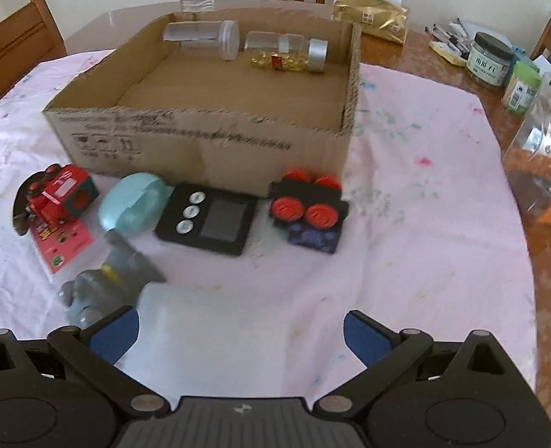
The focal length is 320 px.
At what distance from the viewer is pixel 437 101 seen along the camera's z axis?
0.35 m

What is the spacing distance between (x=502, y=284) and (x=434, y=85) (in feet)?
0.96

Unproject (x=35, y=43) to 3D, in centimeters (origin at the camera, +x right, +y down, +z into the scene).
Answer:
(-51.7, -41.8, 47.1)

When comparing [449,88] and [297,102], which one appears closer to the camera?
[297,102]

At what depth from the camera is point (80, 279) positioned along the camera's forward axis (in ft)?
0.54

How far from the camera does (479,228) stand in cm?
24.0

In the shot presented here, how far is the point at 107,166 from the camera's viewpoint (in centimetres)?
25.0

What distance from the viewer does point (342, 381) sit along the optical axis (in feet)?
0.57

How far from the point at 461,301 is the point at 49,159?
0.41m

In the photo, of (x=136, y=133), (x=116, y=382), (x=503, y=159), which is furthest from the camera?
(x=503, y=159)

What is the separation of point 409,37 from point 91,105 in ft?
1.77

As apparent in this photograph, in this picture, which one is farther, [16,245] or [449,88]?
[449,88]

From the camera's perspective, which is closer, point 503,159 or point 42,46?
point 503,159

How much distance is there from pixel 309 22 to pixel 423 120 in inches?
6.98

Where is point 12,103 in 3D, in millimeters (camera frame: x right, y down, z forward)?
(-421, -208, 361)

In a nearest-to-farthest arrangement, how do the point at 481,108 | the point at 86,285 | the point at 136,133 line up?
the point at 86,285 → the point at 136,133 → the point at 481,108

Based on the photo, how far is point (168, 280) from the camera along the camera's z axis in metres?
0.21

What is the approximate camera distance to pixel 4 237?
22.3cm

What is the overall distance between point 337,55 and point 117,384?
1.336 ft

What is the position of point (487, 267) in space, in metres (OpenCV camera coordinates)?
(0.176, 0.033, 0.219)

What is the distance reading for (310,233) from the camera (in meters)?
0.21

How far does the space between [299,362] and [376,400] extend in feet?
0.43

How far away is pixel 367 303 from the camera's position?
203 millimetres
